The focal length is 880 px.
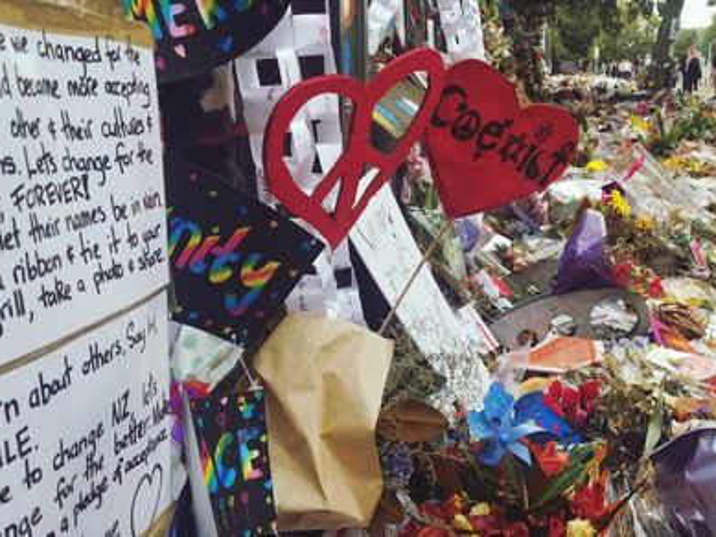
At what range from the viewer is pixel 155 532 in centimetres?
150

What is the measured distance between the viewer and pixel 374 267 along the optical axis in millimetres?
2493

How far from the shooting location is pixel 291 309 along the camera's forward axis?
212 centimetres

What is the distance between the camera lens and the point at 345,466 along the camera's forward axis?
1.75 metres

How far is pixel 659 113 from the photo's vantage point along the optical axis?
991cm

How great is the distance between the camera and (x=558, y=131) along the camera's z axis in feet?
7.63

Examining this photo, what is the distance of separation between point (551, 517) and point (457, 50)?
350 cm

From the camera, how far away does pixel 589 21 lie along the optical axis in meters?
24.9

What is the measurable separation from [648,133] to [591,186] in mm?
3892

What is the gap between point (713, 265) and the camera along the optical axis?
185 inches

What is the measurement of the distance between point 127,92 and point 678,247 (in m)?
3.97

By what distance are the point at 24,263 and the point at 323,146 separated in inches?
61.3

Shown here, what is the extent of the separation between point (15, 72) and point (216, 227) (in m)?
0.66

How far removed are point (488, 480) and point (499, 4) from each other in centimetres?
902

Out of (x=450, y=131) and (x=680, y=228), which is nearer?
(x=450, y=131)

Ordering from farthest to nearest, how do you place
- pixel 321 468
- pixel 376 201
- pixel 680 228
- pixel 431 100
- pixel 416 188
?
pixel 680 228 → pixel 416 188 → pixel 376 201 → pixel 431 100 → pixel 321 468

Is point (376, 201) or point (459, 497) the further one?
point (376, 201)

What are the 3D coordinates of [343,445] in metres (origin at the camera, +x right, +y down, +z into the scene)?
(-0.03, 0.35, 1.75)

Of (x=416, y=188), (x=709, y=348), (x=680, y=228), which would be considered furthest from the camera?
(x=680, y=228)

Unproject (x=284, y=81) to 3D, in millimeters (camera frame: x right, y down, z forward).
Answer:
(-194, -496, 2362)

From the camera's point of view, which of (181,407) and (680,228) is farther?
(680,228)

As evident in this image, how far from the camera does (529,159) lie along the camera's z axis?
234 centimetres

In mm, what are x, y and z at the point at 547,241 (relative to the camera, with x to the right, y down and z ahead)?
(1034, -146, 4765)
